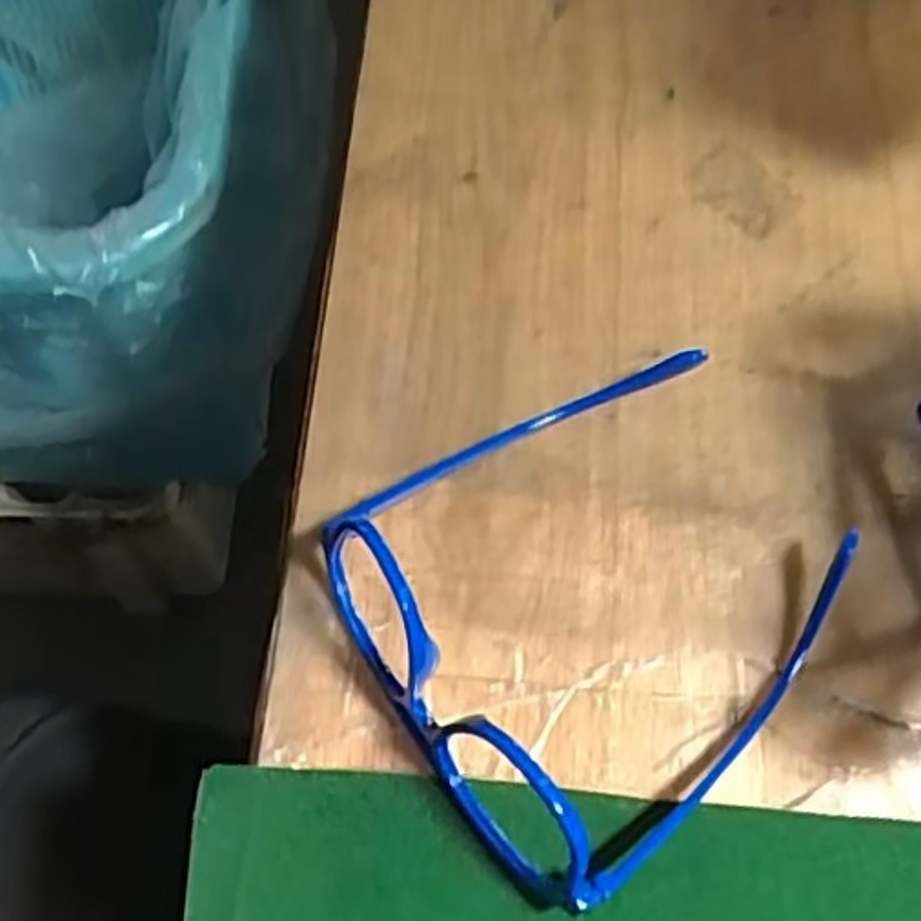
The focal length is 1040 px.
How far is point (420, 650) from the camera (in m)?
0.27
